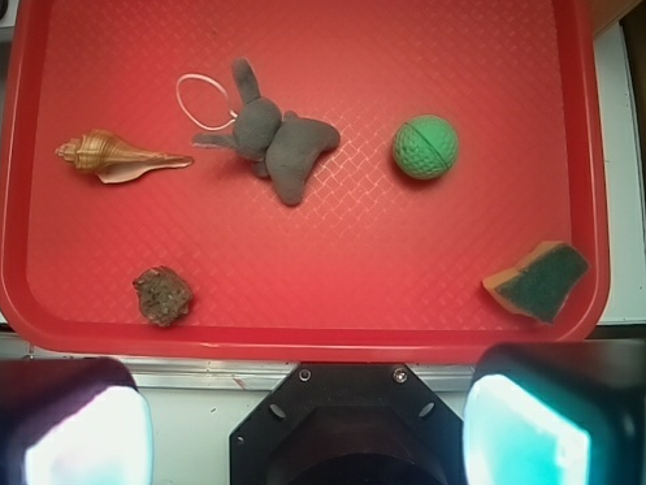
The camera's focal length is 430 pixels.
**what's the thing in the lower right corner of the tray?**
It's a cut piece of sponge with a dark green scouring side.

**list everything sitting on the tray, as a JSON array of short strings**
["seashell", "grey plush bunny", "green ball", "sponge piece", "brown rocky lump"]

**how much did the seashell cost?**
I can't tell its price from a photo.

**what depth is the green ball @ 425,147 at
Measure in cm.**
29.2 cm

